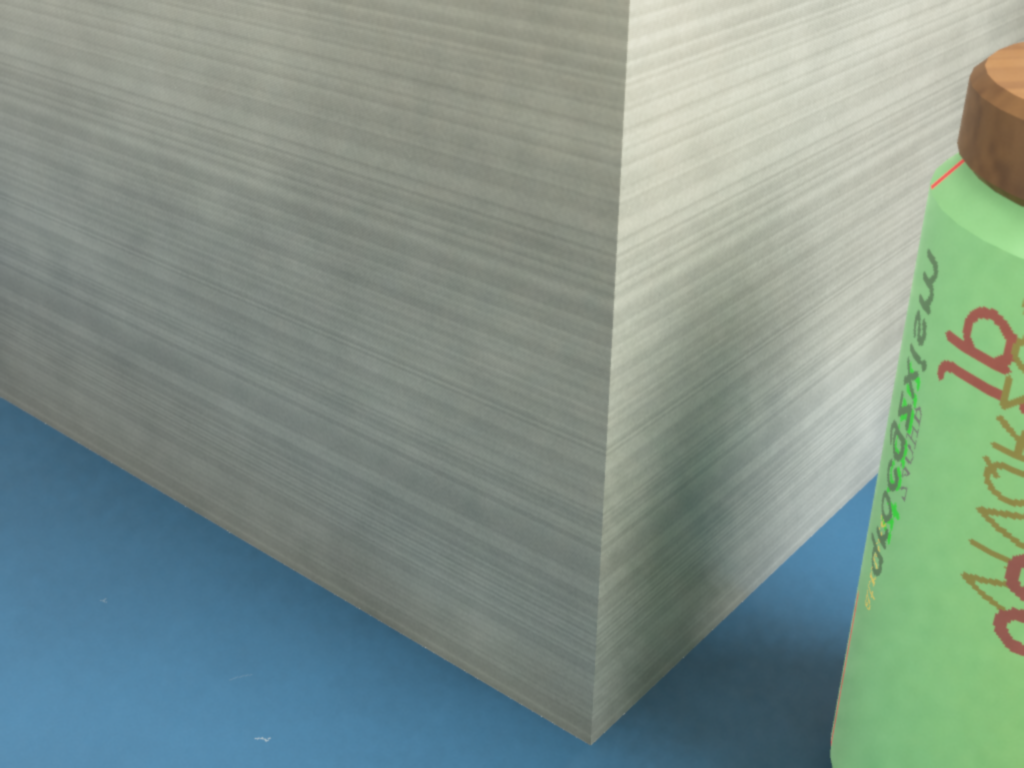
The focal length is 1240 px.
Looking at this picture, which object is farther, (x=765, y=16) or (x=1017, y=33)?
(x=1017, y=33)

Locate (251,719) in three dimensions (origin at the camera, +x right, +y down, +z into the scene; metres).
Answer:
(-0.059, 0.076, 0.281)

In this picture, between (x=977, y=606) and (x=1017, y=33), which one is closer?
(x=977, y=606)

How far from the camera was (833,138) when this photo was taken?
273 mm

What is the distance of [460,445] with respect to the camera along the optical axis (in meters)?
0.265

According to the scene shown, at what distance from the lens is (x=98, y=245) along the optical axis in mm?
331

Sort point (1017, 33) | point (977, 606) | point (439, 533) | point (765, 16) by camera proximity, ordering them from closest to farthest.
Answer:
point (977, 606), point (765, 16), point (439, 533), point (1017, 33)

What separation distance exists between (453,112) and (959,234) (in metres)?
0.093

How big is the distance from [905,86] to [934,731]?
153mm

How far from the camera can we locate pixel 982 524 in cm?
20.0

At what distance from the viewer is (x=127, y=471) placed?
14.55 inches

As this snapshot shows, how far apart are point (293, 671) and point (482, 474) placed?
0.241 ft

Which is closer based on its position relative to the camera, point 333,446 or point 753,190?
point 753,190

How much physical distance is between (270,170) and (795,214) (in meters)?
0.115

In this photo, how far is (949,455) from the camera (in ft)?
0.663

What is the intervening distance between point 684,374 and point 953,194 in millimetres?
71

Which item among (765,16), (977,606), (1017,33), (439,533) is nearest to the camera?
(977,606)

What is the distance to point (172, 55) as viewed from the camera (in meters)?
0.279

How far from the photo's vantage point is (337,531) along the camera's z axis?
308mm

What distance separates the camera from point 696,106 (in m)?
0.223

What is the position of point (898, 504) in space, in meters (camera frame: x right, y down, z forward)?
(0.068, 0.021, 0.219)

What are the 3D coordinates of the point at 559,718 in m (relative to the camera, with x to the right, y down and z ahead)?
(0.011, 0.075, 0.278)

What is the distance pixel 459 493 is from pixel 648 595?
0.155 ft
